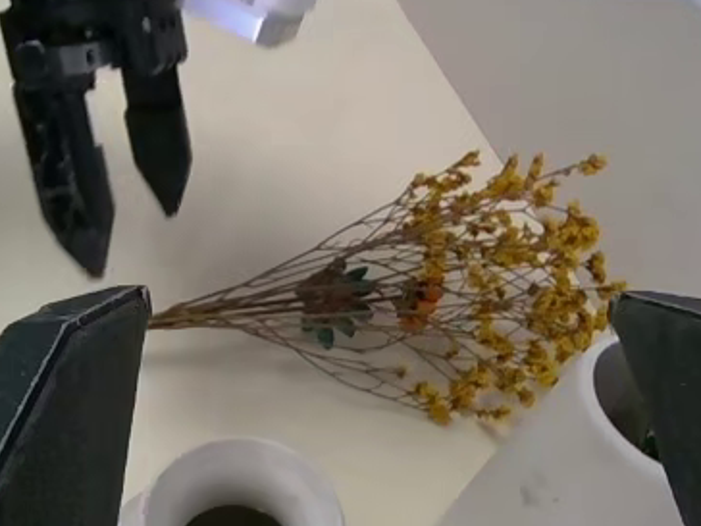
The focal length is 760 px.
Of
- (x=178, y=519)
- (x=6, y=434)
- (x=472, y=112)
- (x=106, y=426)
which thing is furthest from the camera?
(x=472, y=112)

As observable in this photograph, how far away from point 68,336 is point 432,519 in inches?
11.85

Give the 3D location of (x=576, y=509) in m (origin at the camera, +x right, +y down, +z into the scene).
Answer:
(0.070, 0.076, 0.239)

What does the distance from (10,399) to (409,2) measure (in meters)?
0.748

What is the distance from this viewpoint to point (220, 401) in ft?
1.188

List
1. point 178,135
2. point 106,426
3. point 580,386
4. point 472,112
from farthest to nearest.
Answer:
point 472,112 → point 178,135 → point 580,386 → point 106,426

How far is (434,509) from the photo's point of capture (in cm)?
35.3

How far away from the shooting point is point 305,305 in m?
0.391

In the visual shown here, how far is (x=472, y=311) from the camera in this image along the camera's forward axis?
40.6 cm

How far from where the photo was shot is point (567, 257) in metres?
0.354

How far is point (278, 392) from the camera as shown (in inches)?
14.77

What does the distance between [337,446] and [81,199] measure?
0.164m

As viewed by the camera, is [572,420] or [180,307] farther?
[180,307]

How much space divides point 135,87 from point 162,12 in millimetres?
41

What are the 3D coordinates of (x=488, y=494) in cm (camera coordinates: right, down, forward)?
(5.0, 8.4, 28.2)

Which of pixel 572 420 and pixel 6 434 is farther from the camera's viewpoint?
pixel 572 420

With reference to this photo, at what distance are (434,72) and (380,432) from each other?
38.3 cm

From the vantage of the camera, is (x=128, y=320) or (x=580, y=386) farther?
(x=580, y=386)

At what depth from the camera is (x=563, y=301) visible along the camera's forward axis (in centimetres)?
37.0

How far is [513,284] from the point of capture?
0.391 metres

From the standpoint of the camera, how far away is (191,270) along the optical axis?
0.418m

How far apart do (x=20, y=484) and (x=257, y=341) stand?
1.091ft

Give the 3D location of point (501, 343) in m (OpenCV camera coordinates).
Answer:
(0.077, 0.041, 0.391)
